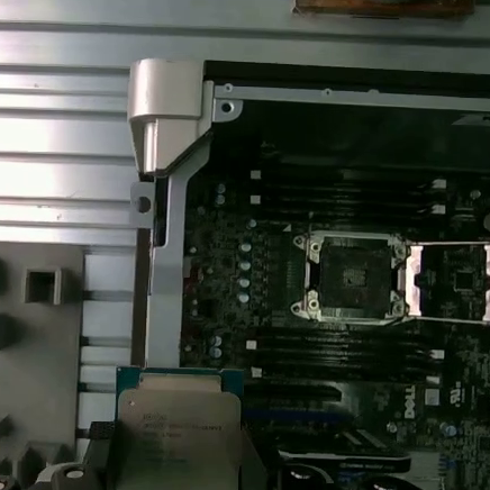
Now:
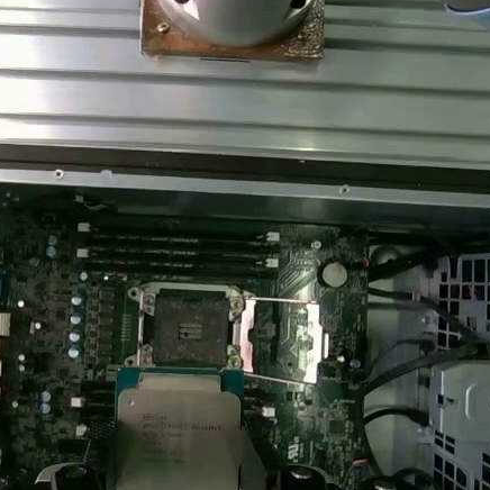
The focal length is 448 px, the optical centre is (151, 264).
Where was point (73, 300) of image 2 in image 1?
[242, 247]
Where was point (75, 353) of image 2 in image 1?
[246, 298]
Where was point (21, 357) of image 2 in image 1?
[195, 302]
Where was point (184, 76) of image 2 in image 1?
[334, 34]
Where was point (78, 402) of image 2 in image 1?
[253, 345]
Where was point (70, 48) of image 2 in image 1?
[222, 7]
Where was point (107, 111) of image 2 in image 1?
hidden
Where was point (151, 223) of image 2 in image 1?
[314, 173]
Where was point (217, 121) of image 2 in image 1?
hidden
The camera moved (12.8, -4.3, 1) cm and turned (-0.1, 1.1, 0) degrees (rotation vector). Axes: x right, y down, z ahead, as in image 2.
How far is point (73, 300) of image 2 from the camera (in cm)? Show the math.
Same point in image 1: (242, 247)
Lens distortion: small
Corrected for the turn = (242, 247) rotated by (0.1, -1.1, 0) degrees = (233, 246)
Parallax in x = 233 − 73 = 160 px
Pixels from centre = 233 − 151 = 82 px
Depth = (focal length × move right − pixels from centre × move ahead) ÷ parallax = (448 × 12.8 − 82 × 1) ÷ 160 = (5734.4 − 82) ÷ 160 = 5652.4 ÷ 160 = 35.3 cm
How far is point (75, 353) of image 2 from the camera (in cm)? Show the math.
Same point in image 1: (246, 298)
Lens distortion: small
Corrected for the turn = (246, 298) rotated by (0.1, -1.1, 0) degrees = (237, 297)
Parallax in x = 237 − 75 = 162 px
Pixels from centre = 237 − 151 = 86 px
Depth = (focal length × move right − pixels from centre × move ahead) ÷ parallax = (448 × 12.8 − 86 × 1) ÷ 162 = (5734.4 − 86) ÷ 162 = 5648.4 ÷ 162 = 34.9 cm
